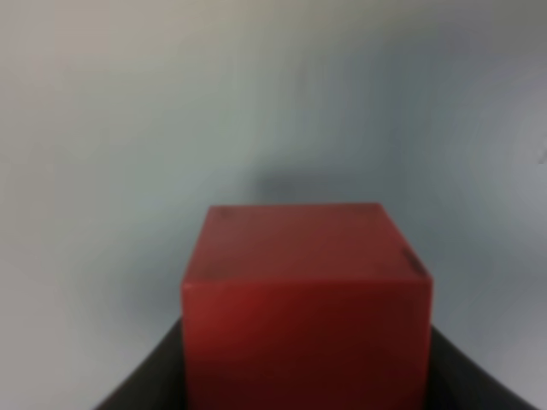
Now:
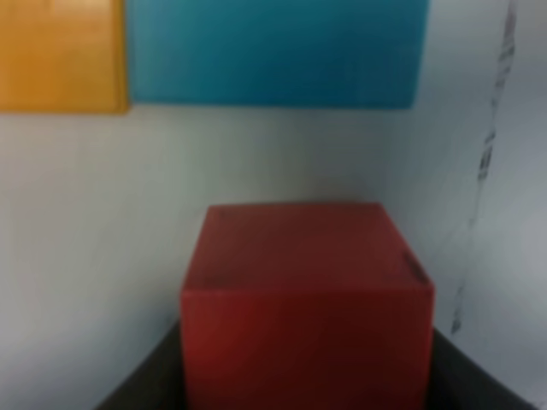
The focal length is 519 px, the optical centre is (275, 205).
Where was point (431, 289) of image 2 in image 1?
on the gripper
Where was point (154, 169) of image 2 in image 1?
out of view
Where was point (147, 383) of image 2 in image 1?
on the gripper
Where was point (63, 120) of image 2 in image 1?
out of view
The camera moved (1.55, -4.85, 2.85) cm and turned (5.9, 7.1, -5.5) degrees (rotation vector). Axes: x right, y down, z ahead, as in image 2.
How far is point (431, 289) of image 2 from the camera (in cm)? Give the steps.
Match in image 1: it moves with the camera, so can't triangulate
Depth ≈ 9.3 cm
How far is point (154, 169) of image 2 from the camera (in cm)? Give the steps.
Match in image 1: out of view, so can't triangulate
Depth ≈ 11.9 cm
